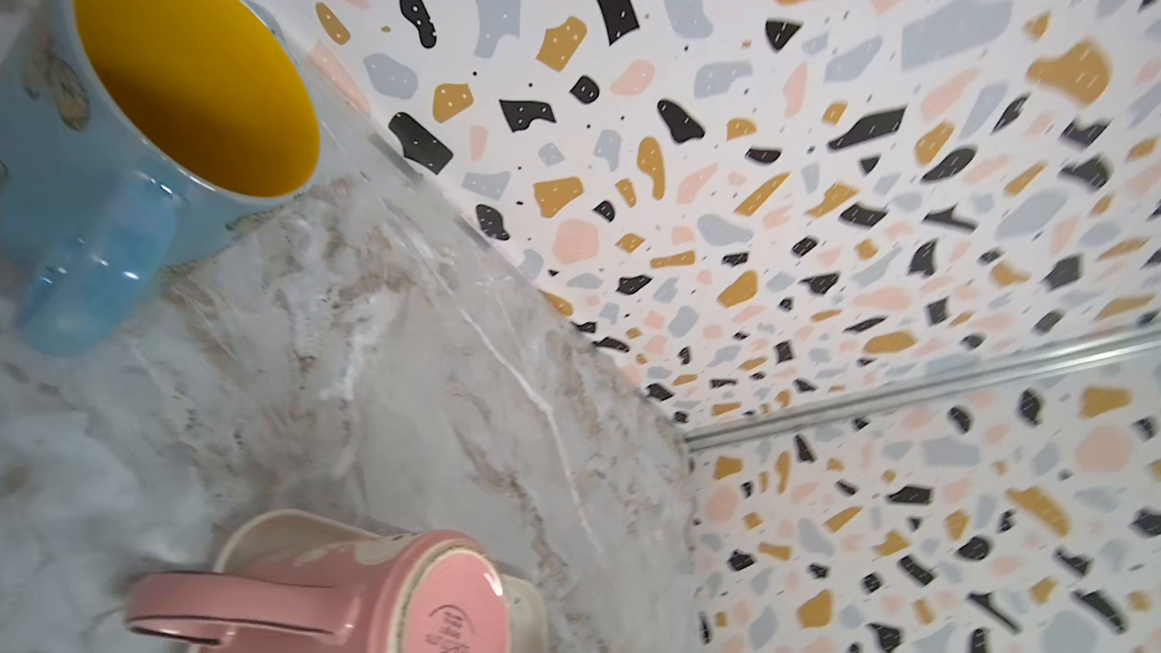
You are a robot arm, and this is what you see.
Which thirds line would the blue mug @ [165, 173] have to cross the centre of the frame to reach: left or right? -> right
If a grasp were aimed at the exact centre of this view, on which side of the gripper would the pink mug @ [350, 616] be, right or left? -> left
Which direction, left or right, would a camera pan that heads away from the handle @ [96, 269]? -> right
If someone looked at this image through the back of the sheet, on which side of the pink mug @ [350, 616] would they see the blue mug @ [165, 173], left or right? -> right
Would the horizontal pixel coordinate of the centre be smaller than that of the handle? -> no
